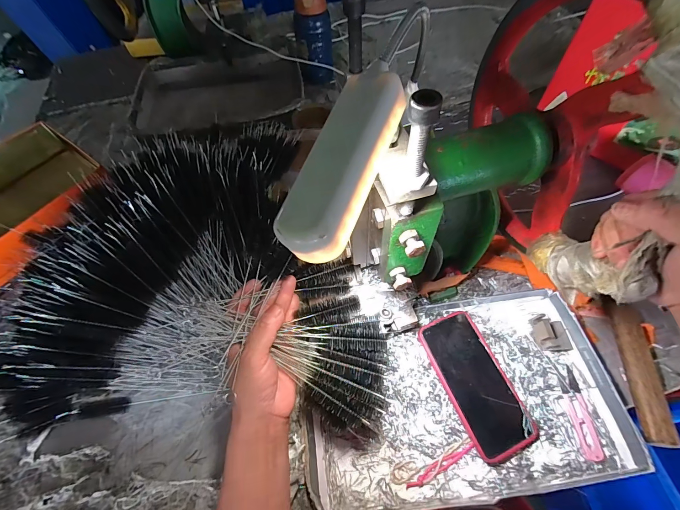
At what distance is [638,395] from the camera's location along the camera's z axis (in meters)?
0.372

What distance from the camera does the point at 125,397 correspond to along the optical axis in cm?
40.3

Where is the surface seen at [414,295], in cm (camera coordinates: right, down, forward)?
(9.4, 5.2, 39.7)

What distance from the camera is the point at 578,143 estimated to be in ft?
0.885

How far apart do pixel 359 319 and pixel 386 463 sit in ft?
0.542

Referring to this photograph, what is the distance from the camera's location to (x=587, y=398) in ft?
1.266

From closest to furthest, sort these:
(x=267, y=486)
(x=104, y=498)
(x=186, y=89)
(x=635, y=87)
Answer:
(x=635, y=87), (x=267, y=486), (x=104, y=498), (x=186, y=89)

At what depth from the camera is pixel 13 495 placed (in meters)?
0.356

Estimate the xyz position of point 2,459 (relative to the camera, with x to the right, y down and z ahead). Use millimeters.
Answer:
(-408, 246, 377)

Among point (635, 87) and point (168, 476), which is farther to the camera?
point (168, 476)

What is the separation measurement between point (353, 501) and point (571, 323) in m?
0.348

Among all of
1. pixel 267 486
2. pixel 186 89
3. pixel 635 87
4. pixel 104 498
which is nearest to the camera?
pixel 635 87

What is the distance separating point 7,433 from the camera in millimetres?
395

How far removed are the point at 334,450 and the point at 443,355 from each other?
0.172 meters

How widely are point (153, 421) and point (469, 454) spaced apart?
1.274 ft

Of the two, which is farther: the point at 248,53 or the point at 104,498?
the point at 248,53

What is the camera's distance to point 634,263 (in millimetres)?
217

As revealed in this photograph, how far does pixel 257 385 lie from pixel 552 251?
320 millimetres

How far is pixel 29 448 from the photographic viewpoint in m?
0.378

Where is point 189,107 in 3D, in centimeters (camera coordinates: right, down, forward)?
(-34.3, -33.7, 71.2)

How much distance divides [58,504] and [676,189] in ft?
2.111

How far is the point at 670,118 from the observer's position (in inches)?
7.73

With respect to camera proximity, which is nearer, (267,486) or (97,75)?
(267,486)
